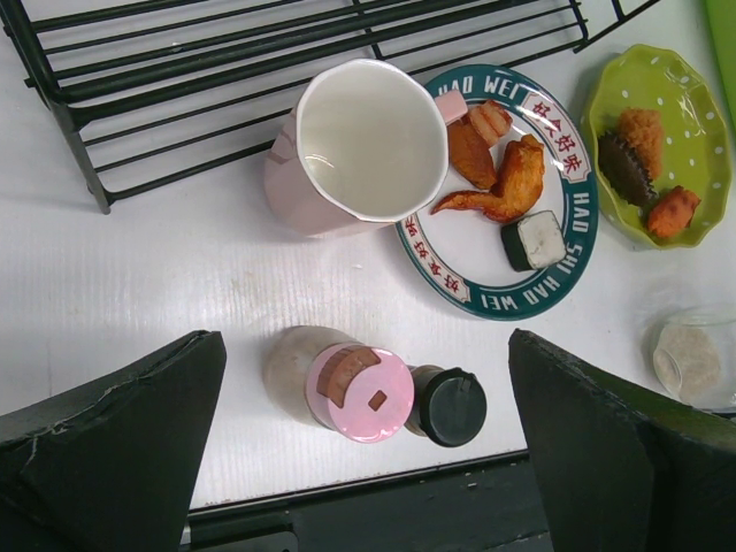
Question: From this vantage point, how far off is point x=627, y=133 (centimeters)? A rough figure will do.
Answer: 43

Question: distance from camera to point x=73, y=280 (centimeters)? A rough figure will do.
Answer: 29

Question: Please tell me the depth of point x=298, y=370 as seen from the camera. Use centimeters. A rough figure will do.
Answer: 29

